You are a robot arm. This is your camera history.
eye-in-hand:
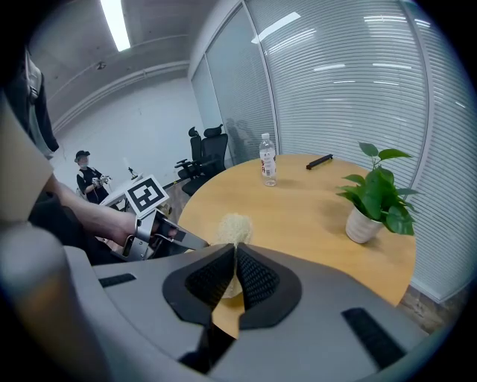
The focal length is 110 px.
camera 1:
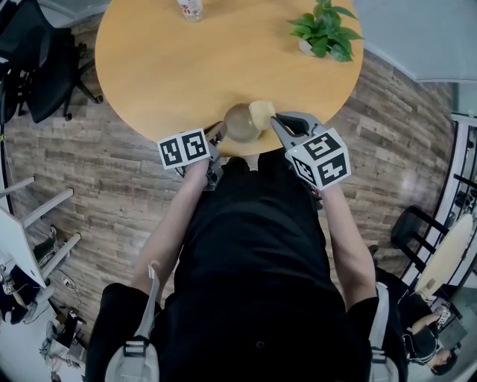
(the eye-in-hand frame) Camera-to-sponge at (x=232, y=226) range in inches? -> Roughly 4.7 inches
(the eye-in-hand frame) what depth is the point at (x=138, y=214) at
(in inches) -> Roughly 5.8 inches
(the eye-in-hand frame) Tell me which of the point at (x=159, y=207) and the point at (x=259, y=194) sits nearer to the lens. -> The point at (x=159, y=207)
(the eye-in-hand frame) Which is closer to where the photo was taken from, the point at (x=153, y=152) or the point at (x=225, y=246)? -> The point at (x=225, y=246)
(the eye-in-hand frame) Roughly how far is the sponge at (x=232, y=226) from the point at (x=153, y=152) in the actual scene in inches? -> Roughly 118.0 inches
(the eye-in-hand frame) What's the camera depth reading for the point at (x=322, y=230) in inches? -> Roughly 9.8 inches
